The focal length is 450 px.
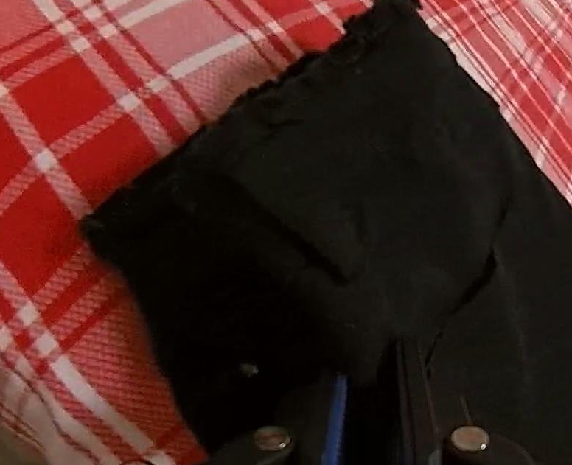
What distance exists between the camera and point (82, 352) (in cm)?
13.8

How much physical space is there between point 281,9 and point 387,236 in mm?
139

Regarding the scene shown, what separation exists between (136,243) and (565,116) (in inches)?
15.59

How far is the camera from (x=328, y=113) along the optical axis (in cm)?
14.7

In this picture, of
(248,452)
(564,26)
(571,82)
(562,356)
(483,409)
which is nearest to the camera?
(248,452)

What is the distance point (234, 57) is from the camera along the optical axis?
0.620ft

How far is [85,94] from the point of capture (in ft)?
0.523

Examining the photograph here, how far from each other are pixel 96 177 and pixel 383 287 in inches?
4.21

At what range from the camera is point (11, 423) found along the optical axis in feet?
0.438

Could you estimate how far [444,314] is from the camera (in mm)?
147

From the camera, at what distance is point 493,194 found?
172mm

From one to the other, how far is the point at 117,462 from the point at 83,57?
152mm

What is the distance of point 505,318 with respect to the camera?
156 millimetres

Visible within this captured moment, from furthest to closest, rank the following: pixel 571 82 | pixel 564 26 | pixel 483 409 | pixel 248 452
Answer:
pixel 564 26 > pixel 571 82 > pixel 483 409 > pixel 248 452

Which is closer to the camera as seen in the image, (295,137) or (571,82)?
(295,137)

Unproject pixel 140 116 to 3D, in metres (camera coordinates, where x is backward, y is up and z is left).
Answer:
(-0.165, 0.044, 0.058)

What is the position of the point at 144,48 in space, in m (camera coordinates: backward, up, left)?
(-0.174, 0.077, 0.063)

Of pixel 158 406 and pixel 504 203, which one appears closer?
pixel 158 406

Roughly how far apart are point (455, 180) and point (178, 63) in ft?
0.402

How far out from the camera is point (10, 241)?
0.459 ft

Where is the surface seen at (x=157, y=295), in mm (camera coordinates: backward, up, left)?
(-135, -19, 40)

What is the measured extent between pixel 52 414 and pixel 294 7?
8.44 inches

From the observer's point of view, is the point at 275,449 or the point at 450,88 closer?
the point at 275,449
